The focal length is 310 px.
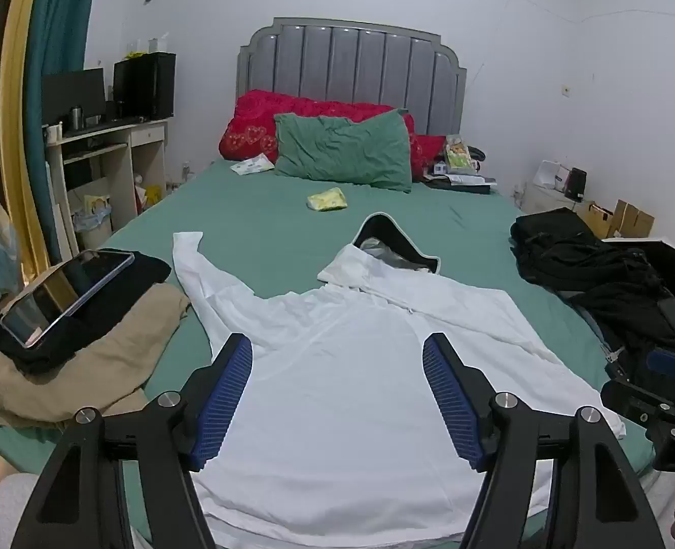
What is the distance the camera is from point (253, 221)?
858 millimetres

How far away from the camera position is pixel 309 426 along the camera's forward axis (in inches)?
13.23

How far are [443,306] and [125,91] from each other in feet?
6.968

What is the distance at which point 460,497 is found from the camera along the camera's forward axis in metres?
0.242

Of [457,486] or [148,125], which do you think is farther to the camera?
[148,125]

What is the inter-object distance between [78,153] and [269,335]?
1568 mm

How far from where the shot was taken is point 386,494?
256 mm

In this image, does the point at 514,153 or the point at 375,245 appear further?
the point at 514,153

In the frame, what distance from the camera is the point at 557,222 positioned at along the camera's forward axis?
0.769 m

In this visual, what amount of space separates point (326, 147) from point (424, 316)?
101.0cm

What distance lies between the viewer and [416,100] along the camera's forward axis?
68.06 inches

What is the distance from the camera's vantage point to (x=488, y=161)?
202.1 centimetres

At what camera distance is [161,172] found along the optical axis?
1.767 m

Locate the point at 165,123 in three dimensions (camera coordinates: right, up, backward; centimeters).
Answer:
(-111.6, 95.6, -162.4)

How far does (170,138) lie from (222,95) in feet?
1.584

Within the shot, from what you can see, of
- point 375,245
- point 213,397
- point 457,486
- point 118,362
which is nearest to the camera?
point 213,397

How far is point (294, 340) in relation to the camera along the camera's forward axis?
46.1cm

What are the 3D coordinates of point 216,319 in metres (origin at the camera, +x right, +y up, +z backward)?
(-0.192, -0.073, -0.468)

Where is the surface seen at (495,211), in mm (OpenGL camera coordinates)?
(657, 256, -1165)

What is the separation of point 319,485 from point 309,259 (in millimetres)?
492

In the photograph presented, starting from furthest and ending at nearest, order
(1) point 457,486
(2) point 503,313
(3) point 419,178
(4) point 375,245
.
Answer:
(3) point 419,178 > (4) point 375,245 > (2) point 503,313 > (1) point 457,486

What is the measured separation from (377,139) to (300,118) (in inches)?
16.44

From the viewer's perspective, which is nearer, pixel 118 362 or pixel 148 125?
pixel 118 362
